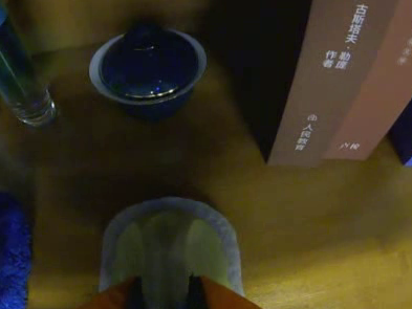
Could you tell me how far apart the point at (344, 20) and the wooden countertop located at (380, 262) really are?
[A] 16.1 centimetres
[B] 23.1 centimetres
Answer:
A
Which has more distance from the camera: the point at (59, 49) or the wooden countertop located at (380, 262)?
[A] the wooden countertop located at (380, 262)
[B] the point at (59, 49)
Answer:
B
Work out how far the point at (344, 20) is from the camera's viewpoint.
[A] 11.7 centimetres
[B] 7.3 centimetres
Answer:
A
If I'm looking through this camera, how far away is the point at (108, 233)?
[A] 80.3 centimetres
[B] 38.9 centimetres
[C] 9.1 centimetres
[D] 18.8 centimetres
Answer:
D
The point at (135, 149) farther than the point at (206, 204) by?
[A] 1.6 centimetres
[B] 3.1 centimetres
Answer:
B
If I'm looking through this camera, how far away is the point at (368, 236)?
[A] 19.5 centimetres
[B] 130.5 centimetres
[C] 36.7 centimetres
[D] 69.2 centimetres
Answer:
A
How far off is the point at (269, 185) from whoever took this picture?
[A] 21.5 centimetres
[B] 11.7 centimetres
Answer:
A
